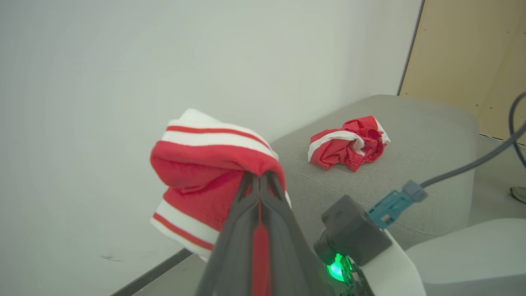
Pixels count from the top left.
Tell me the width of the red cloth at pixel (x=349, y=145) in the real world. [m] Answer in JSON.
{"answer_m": 0.110}

